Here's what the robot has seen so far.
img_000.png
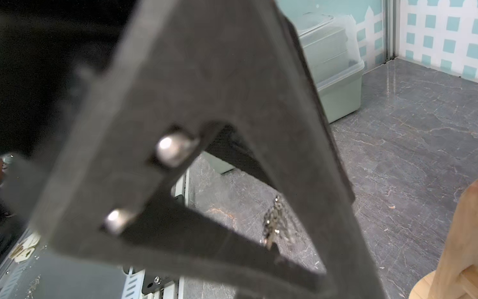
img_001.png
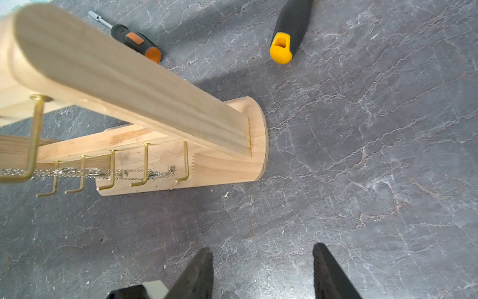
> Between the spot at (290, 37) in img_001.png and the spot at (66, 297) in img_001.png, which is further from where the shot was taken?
The farther one is the spot at (66, 297) in img_001.png.
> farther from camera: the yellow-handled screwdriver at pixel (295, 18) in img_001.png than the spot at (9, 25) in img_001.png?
yes
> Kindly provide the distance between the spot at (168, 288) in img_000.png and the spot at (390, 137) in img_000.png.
Roughly 511 mm in a straight line.
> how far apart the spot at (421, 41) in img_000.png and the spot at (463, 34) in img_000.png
roughly 117 mm
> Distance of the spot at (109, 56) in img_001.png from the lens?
Roughly 108 mm from the viewpoint.
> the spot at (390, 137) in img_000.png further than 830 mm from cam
no
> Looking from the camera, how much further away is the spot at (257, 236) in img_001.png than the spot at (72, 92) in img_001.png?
I'd say 138 mm.
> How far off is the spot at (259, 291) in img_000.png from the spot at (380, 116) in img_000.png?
Best guess: 540 mm.
